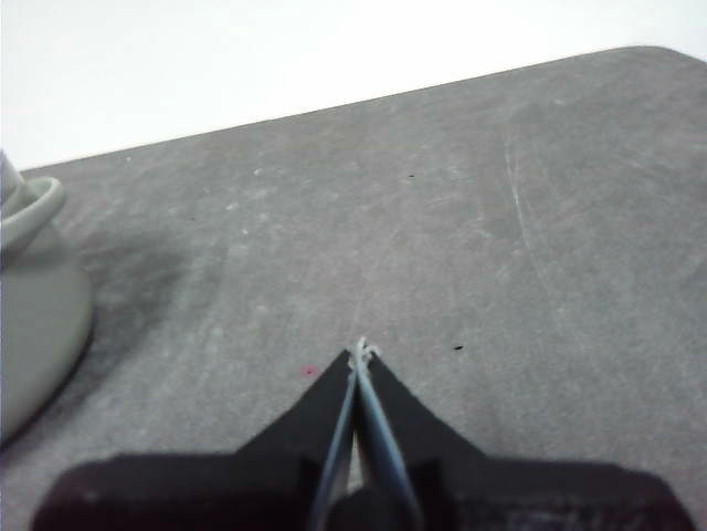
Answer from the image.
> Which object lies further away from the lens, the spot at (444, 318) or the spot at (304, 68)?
spot at (304, 68)
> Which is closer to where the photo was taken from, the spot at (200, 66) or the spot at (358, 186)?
spot at (358, 186)
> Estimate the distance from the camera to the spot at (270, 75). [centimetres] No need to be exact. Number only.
69
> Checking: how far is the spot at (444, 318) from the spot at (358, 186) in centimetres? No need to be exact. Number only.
22
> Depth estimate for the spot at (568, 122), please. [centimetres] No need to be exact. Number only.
53
